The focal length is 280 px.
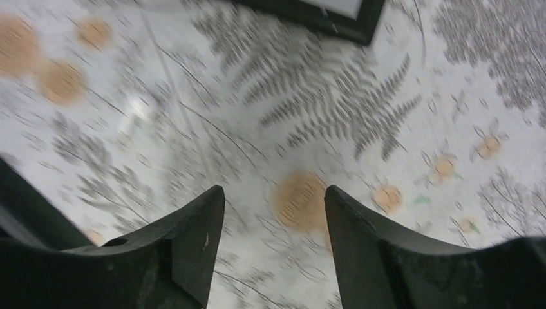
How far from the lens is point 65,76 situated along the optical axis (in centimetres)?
18.0

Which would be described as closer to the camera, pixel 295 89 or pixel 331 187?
pixel 331 187

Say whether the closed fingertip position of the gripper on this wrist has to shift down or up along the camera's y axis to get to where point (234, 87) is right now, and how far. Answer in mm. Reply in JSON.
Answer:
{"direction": "up", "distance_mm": 64}

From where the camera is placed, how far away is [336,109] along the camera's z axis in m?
0.18

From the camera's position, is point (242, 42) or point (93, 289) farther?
point (242, 42)

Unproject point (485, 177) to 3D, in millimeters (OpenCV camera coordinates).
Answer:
(142, 13, 187)

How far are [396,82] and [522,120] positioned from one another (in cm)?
9.1

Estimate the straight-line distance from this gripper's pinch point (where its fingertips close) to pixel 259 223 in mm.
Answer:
43

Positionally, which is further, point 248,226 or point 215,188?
point 248,226

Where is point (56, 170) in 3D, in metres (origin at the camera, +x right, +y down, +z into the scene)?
(-0.144, 0.009, 0.180)

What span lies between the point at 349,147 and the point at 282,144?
0.147 feet

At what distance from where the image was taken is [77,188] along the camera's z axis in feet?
0.59

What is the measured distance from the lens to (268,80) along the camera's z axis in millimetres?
183

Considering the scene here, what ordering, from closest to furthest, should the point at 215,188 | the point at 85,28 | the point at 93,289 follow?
the point at 93,289 < the point at 215,188 < the point at 85,28

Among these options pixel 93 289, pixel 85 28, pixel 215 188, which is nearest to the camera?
pixel 93 289

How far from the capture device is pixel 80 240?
182 mm

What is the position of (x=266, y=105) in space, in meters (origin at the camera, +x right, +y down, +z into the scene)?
(-0.006, -0.034, 0.183)

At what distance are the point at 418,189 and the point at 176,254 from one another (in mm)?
163

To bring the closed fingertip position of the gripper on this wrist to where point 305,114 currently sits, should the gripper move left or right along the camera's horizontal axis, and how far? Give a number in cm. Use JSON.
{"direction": "right", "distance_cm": 2.0}

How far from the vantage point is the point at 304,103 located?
184mm

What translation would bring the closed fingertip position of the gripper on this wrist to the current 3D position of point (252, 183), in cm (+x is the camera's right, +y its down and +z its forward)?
(-1.5, -0.1, 3.4)

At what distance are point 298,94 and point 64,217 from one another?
0.572 ft

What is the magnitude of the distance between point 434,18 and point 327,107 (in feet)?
0.31

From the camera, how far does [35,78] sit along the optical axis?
180mm

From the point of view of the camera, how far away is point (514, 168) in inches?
7.36

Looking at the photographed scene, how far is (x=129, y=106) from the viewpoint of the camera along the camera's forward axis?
0.594 feet

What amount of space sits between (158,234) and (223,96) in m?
0.12
